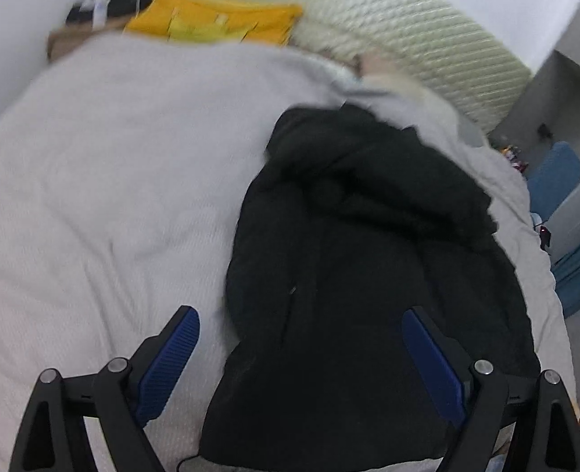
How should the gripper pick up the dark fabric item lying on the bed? Pinch a raised fold of the fabric gently and lift it slowly.
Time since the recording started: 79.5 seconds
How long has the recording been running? 79.5 seconds
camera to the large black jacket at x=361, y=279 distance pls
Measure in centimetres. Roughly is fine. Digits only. 30
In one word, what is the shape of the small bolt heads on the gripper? Round
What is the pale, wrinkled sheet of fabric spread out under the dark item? A bed cover
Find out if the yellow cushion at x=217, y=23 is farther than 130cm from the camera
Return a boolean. False
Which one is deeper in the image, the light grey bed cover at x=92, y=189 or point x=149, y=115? point x=149, y=115
